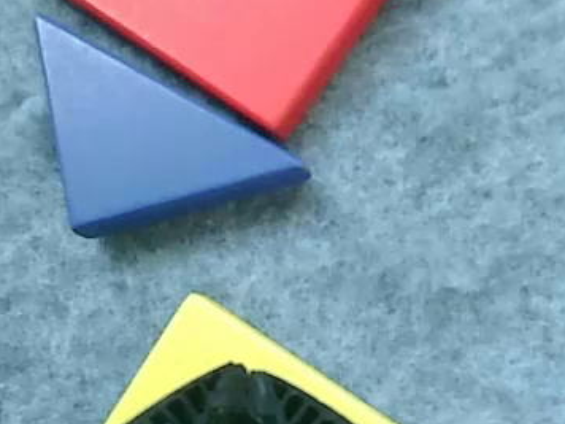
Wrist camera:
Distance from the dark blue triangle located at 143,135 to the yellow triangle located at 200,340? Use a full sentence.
The 3D distance between the yellow triangle located at 200,340 and the dark blue triangle located at 143,135 comes to 0.041 m.
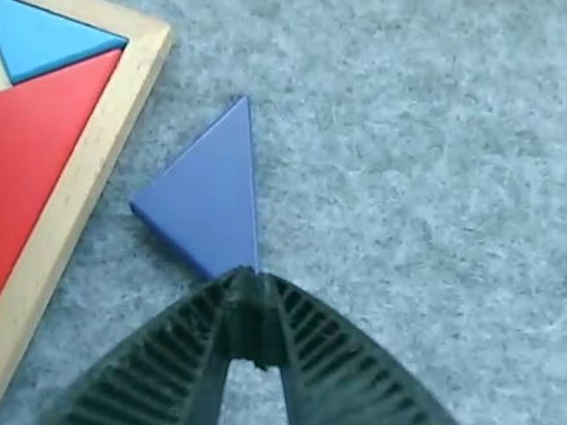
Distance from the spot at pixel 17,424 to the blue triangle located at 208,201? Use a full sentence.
The 3D distance between the blue triangle located at 208,201 and the spot at pixel 17,424 comes to 0.074 m.
